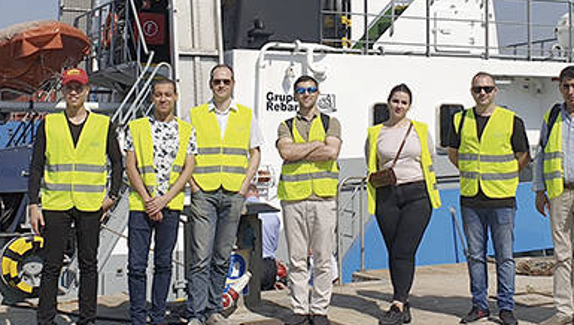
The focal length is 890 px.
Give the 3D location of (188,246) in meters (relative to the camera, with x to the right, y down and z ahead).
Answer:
(-0.67, 0.56, 6.15)

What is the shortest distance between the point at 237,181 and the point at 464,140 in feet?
5.61

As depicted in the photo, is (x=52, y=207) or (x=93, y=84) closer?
(x=52, y=207)

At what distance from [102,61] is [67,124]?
627 cm

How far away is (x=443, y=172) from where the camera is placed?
1066 cm

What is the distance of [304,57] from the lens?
32.3 feet

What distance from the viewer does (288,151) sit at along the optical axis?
6088 mm

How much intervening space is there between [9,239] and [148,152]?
3.17 m

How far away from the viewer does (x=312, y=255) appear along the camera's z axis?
20.9 feet

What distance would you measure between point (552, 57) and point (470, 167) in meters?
5.81

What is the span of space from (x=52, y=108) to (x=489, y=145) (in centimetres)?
527

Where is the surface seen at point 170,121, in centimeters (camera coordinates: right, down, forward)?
(-79, -28, 608)

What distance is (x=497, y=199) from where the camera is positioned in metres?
6.34

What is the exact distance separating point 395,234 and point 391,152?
59 cm

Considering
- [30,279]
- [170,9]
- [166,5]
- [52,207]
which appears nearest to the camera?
[52,207]

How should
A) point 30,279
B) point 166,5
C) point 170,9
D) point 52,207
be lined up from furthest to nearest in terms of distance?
point 166,5 → point 170,9 → point 30,279 → point 52,207

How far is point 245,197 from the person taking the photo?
6125 millimetres

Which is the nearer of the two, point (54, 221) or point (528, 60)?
point (54, 221)

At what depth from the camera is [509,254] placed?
253 inches

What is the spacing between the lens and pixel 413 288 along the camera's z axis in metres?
8.25

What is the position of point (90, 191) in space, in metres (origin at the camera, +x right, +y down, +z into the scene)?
(-1.26, 0.18, 5.79)

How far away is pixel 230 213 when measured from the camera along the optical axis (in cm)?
611

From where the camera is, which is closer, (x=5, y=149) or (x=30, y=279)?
(x=30, y=279)
